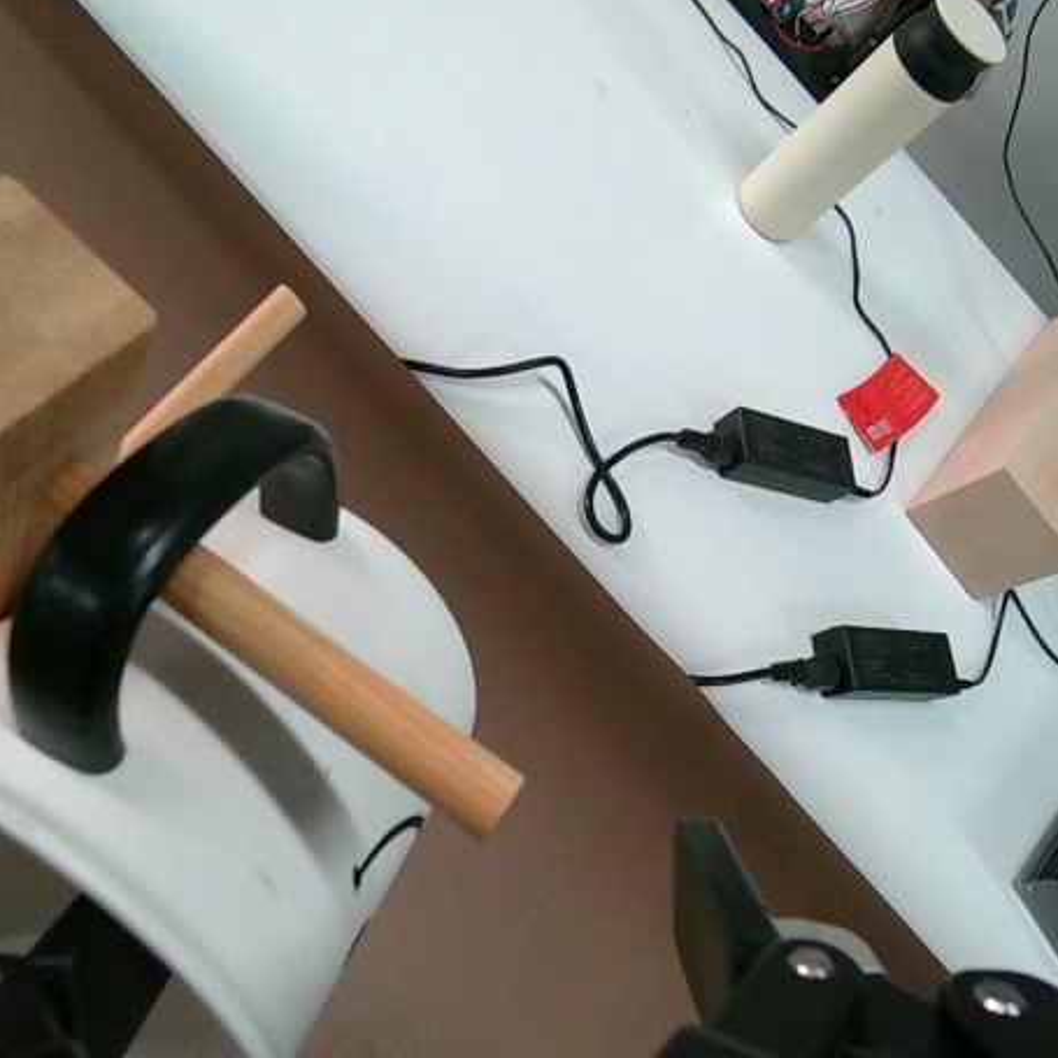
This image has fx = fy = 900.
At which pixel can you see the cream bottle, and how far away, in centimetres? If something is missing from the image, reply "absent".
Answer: 866,117, 67.2 cm
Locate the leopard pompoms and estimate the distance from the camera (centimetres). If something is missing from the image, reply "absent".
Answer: absent
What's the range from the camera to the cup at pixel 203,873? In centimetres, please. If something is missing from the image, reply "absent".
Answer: 12.3 cm
